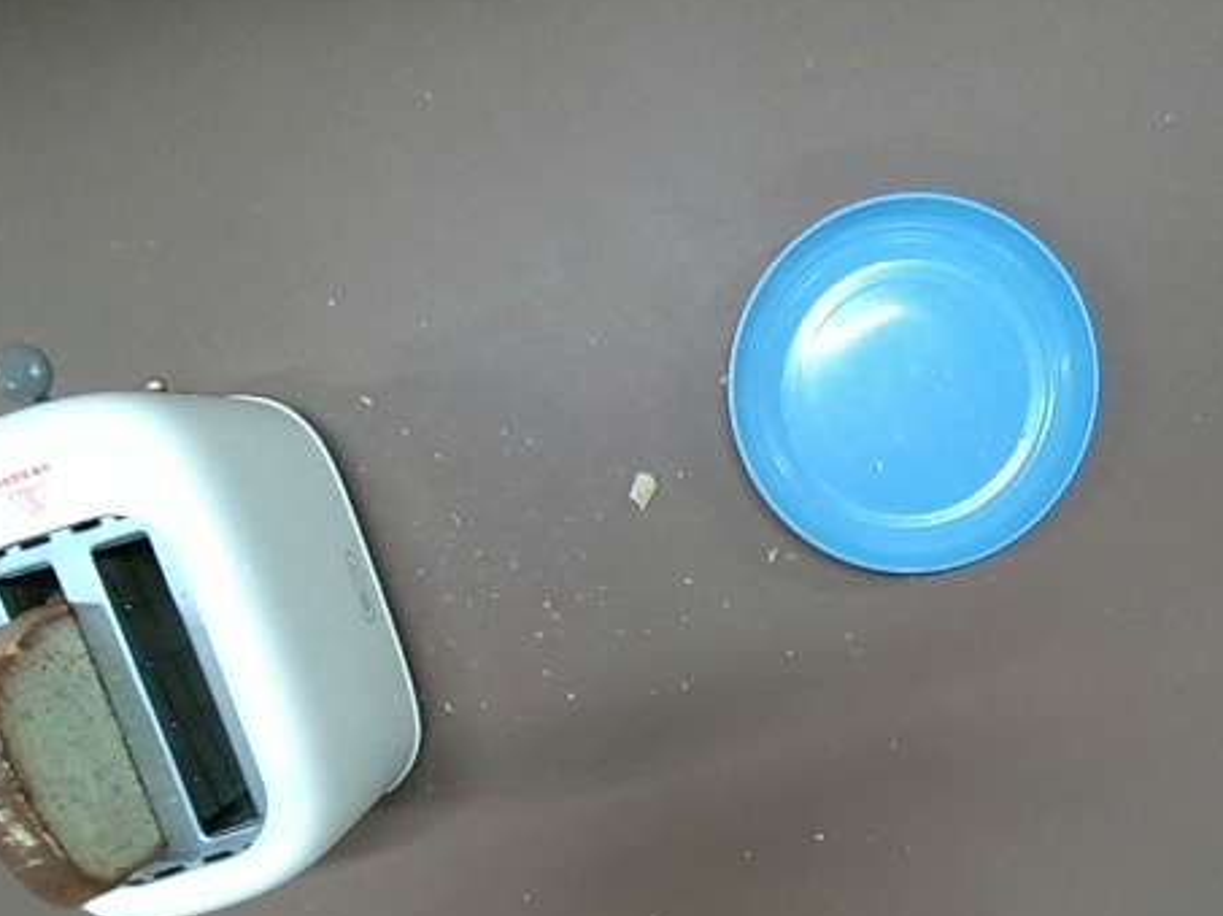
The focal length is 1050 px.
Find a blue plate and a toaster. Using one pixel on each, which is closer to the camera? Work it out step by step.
Blue plate: at (916, 355), depth ~ 56.7 cm
Toaster: at (190, 520), depth ~ 41.8 cm
Depths: 41.8 < 56.7
Closer to the camera: toaster
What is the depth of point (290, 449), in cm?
51.9
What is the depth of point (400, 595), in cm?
58.5
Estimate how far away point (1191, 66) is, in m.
0.559
